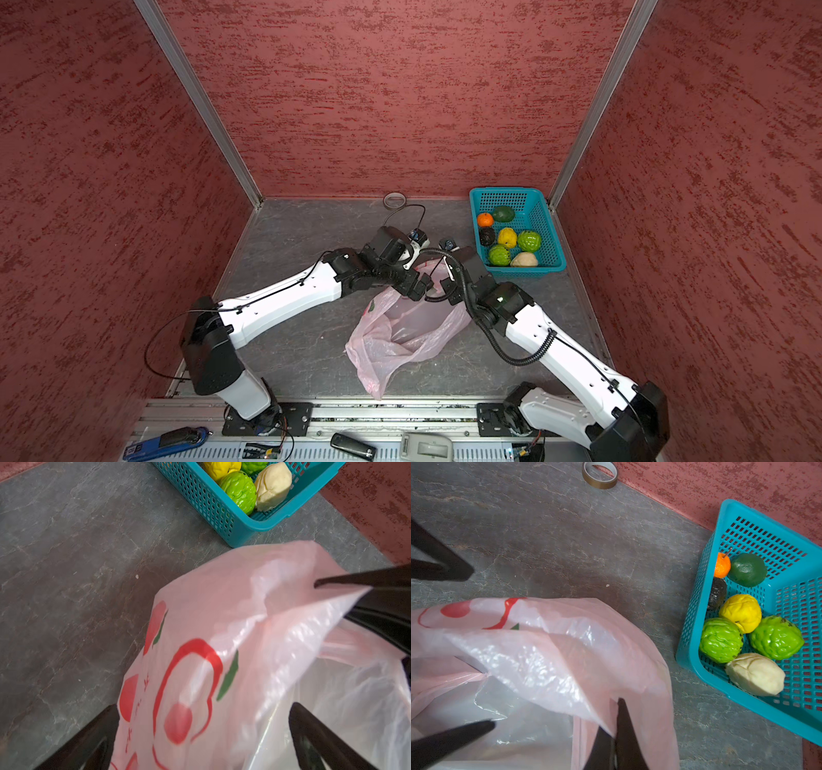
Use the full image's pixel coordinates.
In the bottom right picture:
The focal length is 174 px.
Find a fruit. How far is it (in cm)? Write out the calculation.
Position in the image: (720, 639)
Edges: (707, 656), (733, 623)
Apparent size = √((733 - 707)² + (656 - 623)²) = 42 px
Actual size ≈ 6.7 cm
Distance from the camera = focal length · actual size / apparent size = 174 · 6.7 / 42 = 27.8 cm
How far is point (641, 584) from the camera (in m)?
0.367
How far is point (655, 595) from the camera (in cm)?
36.4
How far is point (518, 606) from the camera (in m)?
0.091
